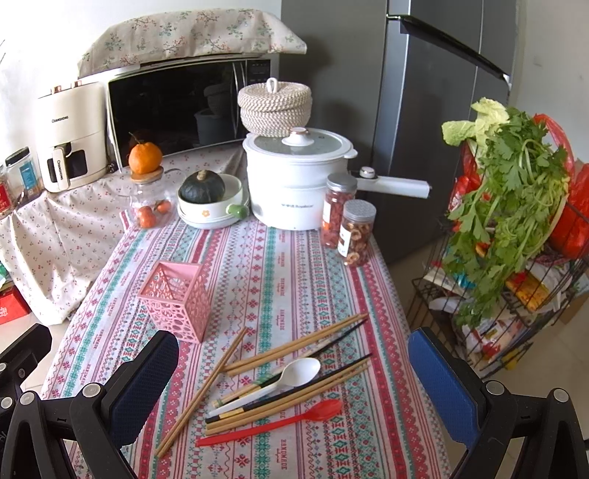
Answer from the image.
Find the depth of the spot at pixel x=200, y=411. 297 mm
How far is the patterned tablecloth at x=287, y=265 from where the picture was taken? 532 mm
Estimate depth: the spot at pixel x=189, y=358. 359 mm
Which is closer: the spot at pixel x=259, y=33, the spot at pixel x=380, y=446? the spot at pixel x=380, y=446
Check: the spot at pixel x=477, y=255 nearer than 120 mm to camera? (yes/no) no
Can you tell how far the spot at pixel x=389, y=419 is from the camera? 289 mm
